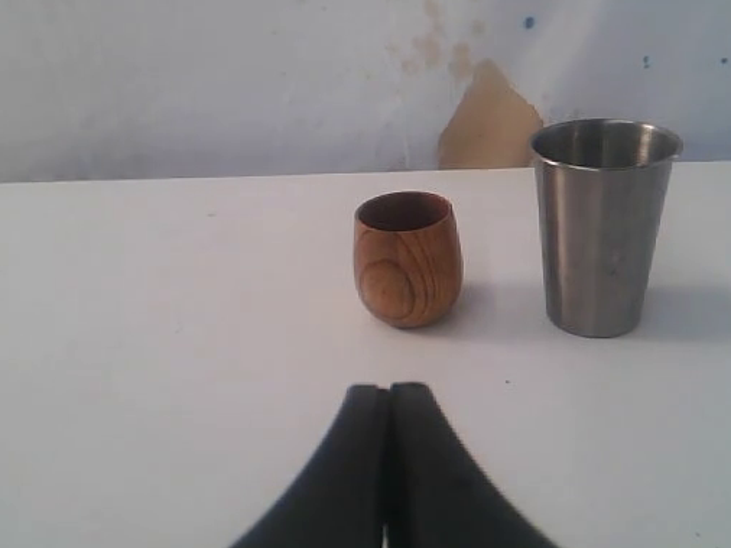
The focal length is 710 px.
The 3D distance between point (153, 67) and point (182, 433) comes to 48.9cm.
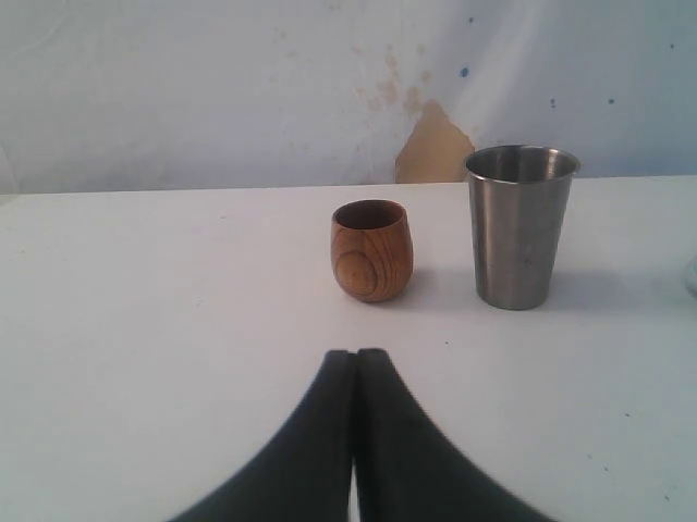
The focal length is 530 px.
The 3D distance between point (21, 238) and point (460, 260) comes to 51.7cm.
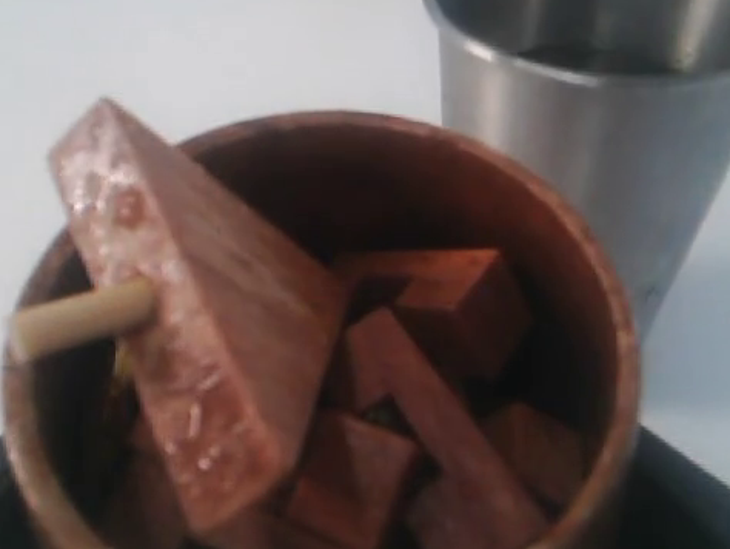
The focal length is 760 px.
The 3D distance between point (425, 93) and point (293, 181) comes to 30.8cm.
